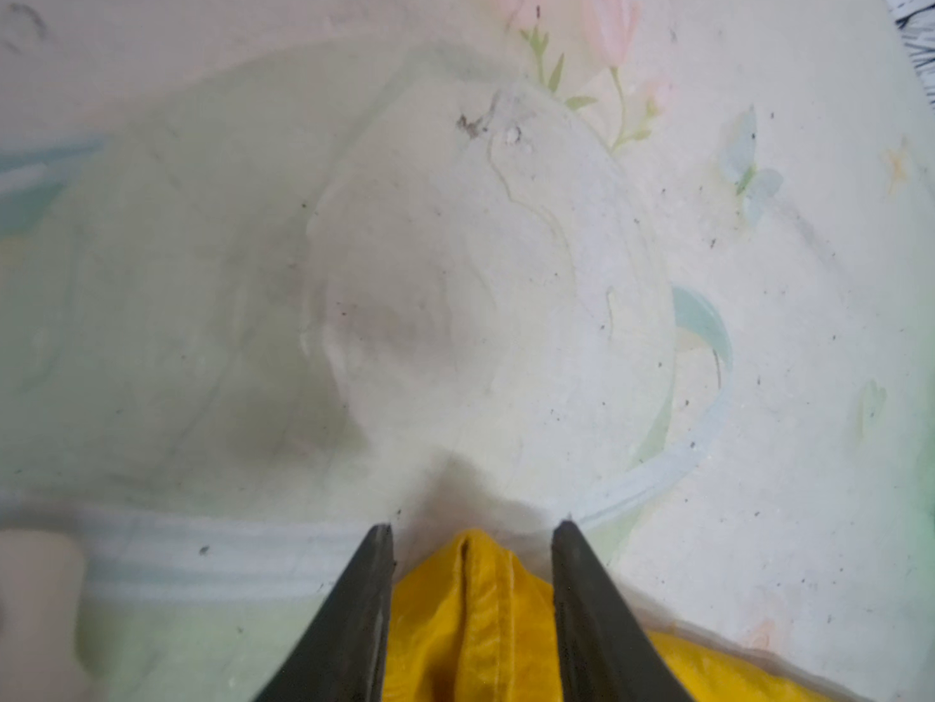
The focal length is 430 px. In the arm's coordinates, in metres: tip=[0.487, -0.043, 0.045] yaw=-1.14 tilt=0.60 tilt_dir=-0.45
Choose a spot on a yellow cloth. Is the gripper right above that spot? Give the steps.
Yellow cloth: at (475, 614)
Where the gripper would land: (417, 487)
Error right in the image ≈ 0.012 m
Error up in the image ≈ -0.032 m
Image right, in the arm's axes = (cos(yaw), sin(yaw)) = (cos(-1.14), sin(-1.14)) = (0.418, -0.909)
Image up, in the arm's axes = (-sin(yaw), cos(yaw)) = (0.909, 0.418)
Move = error right * image right + error up * image up = 0.012 * (0.418, -0.909) + (-0.032) * (0.909, 0.418) = (-0.024, -0.024) m
Goal = tip + move = (0.487, -0.043) + (-0.024, -0.024) = (0.463, -0.067) m
Distance to move = sqrt((-0.024)^2 + (-0.024)^2) = 0.034 m
Lined up (within 0.02 m)? 0.034 >= 0.02, so no
